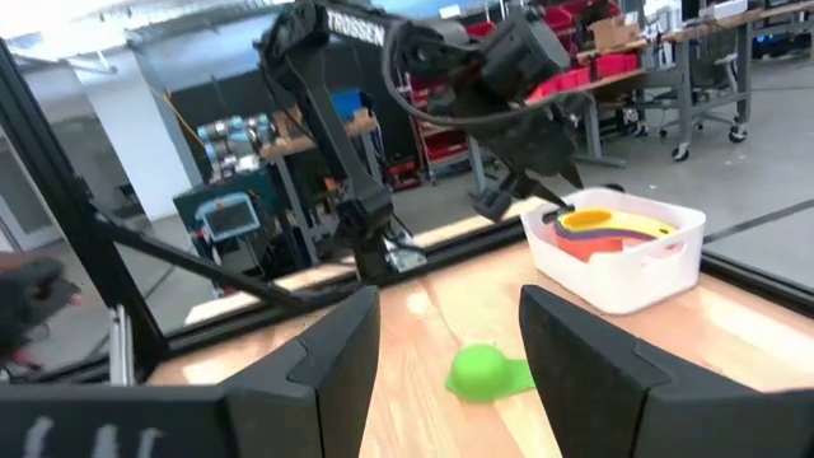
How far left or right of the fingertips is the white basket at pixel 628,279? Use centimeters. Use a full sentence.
I need to move sideways to line up with the white basket at pixel 628,279, and the move is 22 centimeters to the right.
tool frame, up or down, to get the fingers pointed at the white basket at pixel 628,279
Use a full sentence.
To aim directly at the white basket at pixel 628,279, the end effector must shift, in its own frame, down.
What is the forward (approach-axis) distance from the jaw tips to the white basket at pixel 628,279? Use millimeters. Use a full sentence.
In the pointing direction, the distance still to close between the jaws and the white basket at pixel 628,279 is 285 millimeters.
